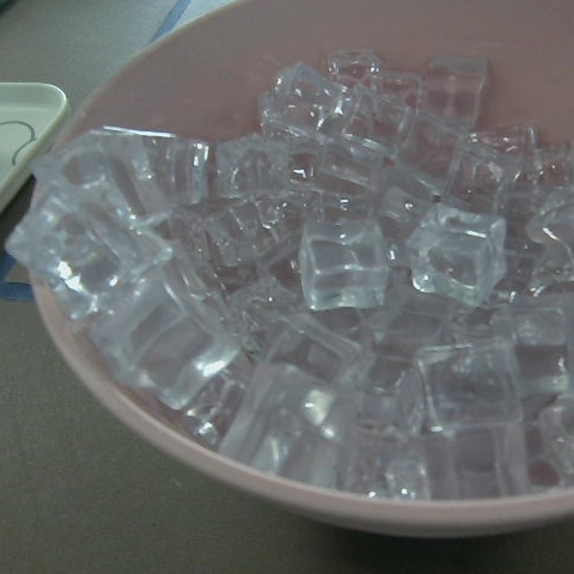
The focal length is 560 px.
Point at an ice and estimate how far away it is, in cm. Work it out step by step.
Position in the image: (456, 245)
Edge pixels: (407, 245), (504, 264)
Size in the image = √((504 - 407)² + (264 - 245)²) = 99 px
Real size ≈ 3.1 cm
Depth = focal length · real size / size in the image = 560 · 3.1 / 99 = 17.5 cm
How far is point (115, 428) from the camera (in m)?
0.21
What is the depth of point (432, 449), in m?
0.13
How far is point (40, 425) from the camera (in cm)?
20.9
